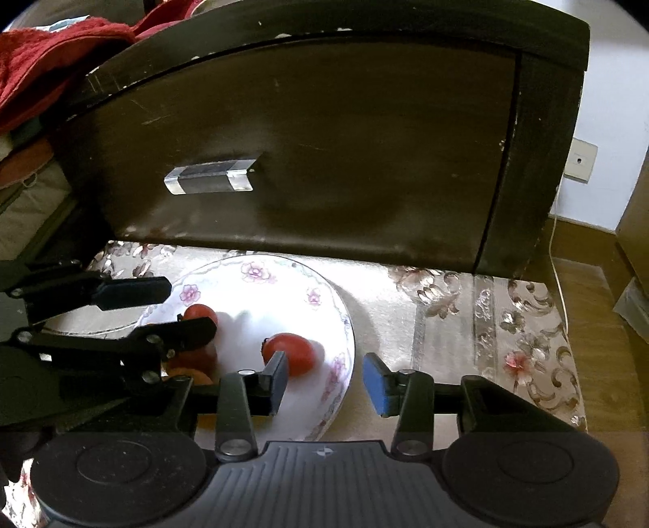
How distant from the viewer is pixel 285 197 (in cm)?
23.6

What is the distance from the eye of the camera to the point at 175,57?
150mm

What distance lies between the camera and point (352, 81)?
0.15m

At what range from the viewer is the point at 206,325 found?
17.0 cm

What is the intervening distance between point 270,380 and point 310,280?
128 millimetres

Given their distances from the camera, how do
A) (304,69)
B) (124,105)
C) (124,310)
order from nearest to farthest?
(304,69), (124,105), (124,310)

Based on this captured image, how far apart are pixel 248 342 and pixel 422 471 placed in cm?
19.1

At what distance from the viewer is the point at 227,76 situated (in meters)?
0.16

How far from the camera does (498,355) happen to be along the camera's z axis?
190 mm

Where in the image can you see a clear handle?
[210,174]

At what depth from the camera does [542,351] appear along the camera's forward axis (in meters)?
0.18

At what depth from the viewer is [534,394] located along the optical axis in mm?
163

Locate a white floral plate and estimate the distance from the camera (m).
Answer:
(284, 292), 0.236 m

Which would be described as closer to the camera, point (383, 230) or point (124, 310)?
point (383, 230)

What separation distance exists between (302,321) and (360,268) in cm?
7.2

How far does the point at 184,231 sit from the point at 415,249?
0.24m

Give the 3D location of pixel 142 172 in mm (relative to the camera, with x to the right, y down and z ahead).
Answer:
(-188, -116, 247)

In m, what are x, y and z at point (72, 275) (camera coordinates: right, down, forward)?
(-0.142, -0.006, 0.122)

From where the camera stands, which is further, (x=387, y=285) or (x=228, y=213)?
(x=228, y=213)
